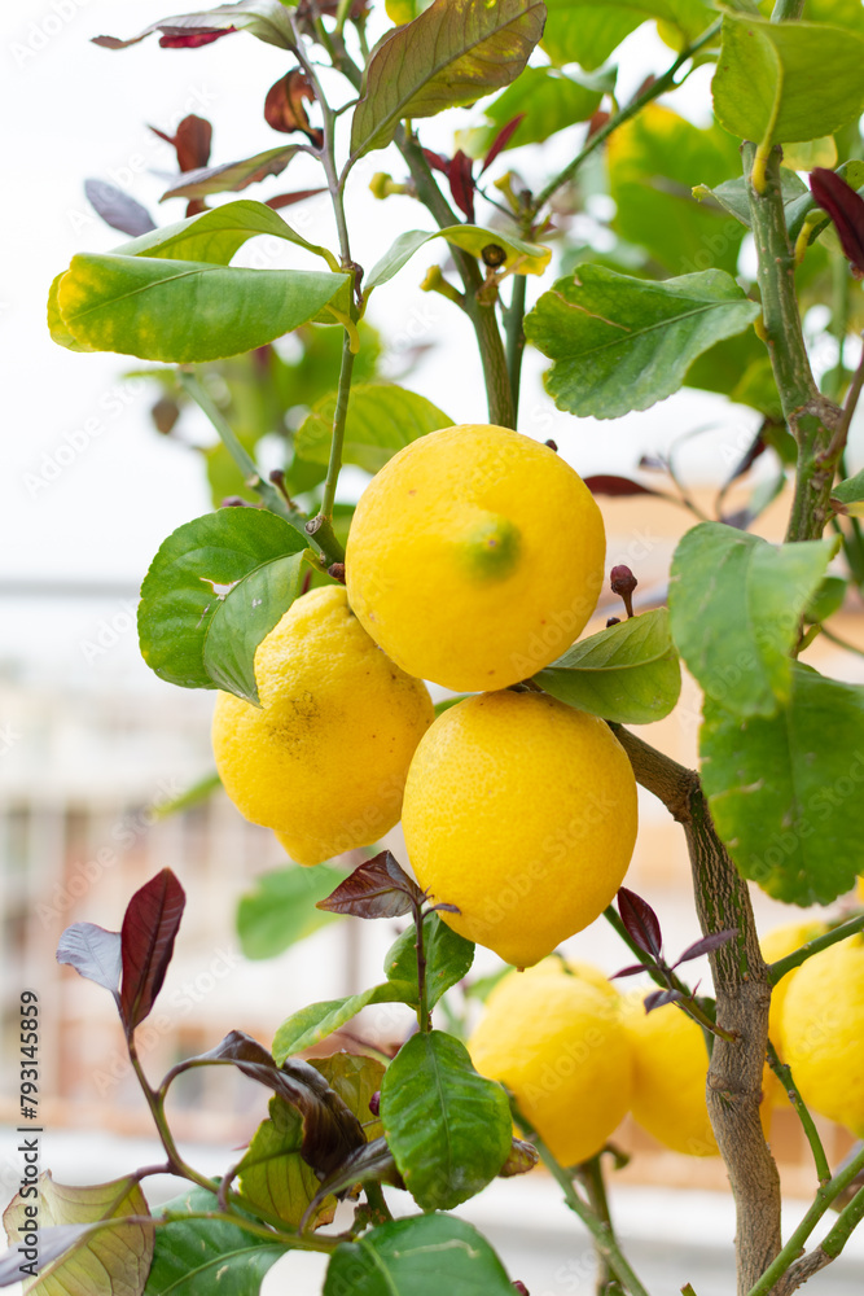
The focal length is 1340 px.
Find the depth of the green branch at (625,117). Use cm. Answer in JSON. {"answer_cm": 47.3}
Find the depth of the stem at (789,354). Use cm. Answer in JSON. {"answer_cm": 36.5}
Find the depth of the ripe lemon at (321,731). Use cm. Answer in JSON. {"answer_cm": 39.8}
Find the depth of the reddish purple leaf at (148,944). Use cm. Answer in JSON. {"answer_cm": 41.2}
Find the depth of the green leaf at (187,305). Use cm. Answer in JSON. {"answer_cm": 34.3}
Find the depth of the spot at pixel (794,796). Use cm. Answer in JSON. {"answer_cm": 32.9}
